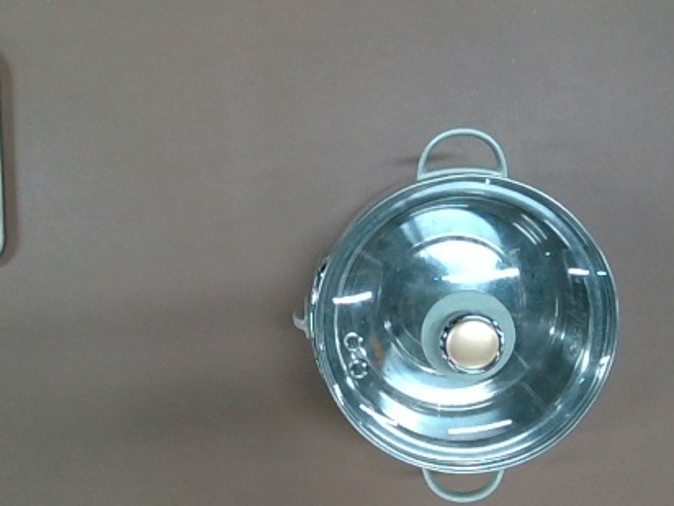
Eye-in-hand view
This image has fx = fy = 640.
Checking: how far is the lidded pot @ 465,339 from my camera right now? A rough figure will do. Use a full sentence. The lidded pot @ 465,339 lies at roughly 0.45 m from the camera.
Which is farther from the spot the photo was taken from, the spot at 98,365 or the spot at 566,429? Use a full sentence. Comparing how far the spot at 98,365 and the spot at 566,429 are from the camera, the farther is the spot at 98,365.
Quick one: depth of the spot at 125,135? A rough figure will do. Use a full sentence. The spot at 125,135 has a depth from the camera of 0.64 m.
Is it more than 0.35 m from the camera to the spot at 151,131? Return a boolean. True
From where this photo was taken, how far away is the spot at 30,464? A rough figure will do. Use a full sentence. The spot at 30,464 has a depth from the camera of 0.68 m.
